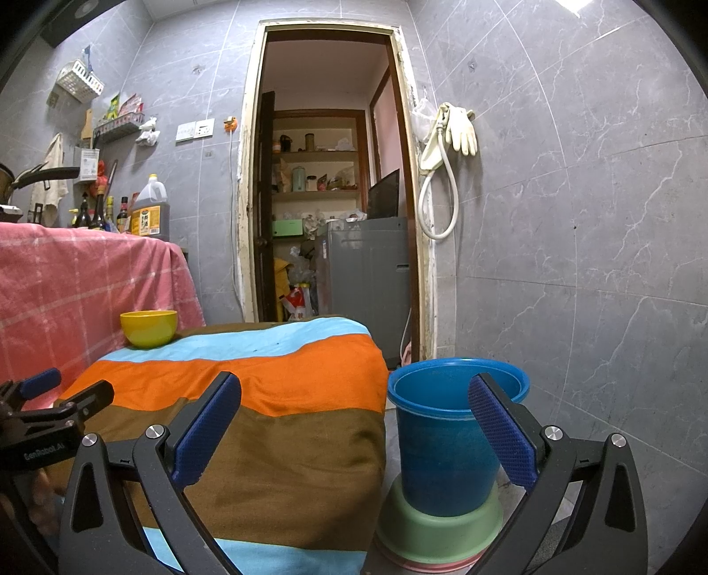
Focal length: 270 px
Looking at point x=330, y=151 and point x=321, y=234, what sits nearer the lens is point x=321, y=234.
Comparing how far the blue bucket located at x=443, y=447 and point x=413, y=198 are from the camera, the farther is point x=413, y=198.
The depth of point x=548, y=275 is 58.6 cm.
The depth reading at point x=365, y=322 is 145.7 cm.
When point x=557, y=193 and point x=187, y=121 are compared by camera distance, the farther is point x=187, y=121.
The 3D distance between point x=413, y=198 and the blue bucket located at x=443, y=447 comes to 99.5 cm.
